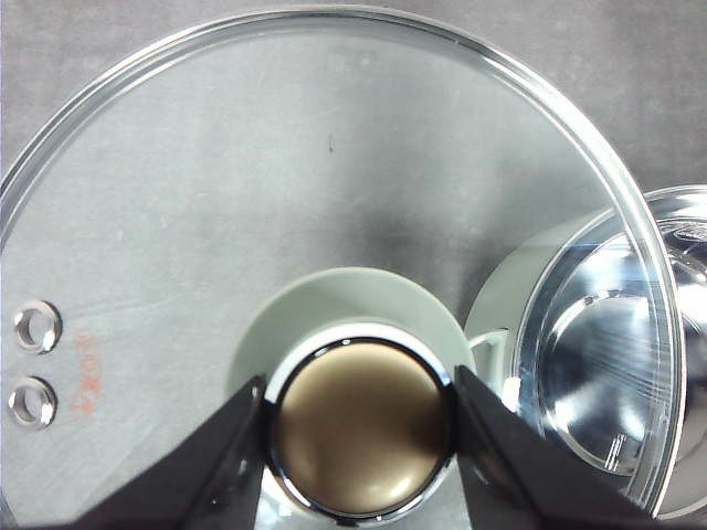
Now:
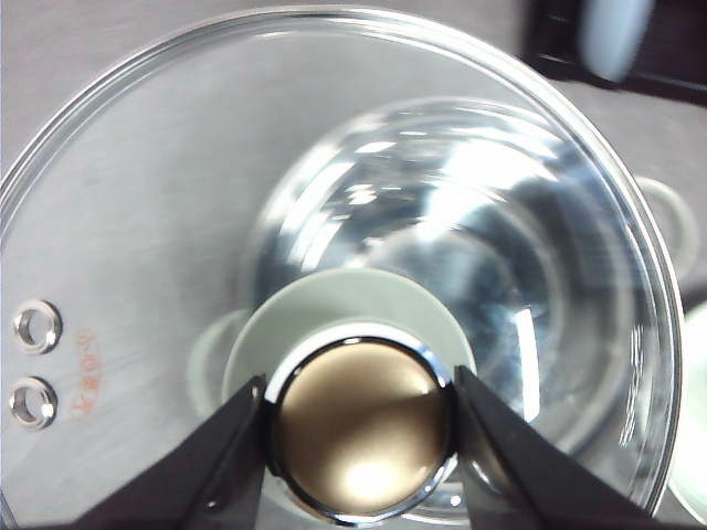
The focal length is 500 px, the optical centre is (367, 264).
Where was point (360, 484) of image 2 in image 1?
moved
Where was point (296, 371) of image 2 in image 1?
moved
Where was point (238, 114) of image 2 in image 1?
[483, 130]
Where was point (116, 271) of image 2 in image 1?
[331, 239]
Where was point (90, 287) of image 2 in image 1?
[303, 246]
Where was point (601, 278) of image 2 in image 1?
out of view
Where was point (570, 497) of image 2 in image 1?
on the gripper
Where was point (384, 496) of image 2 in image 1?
moved
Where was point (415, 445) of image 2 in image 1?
moved
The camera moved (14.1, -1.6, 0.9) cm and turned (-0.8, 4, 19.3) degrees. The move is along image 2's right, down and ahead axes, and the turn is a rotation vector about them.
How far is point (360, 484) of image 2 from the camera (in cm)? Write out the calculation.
Match in image 1: it moved, so can't triangulate
Depth by eye: about 11.0 cm
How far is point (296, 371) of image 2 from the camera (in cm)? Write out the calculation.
Match in image 1: it moved, so can't triangulate
Depth by eye: about 11.1 cm
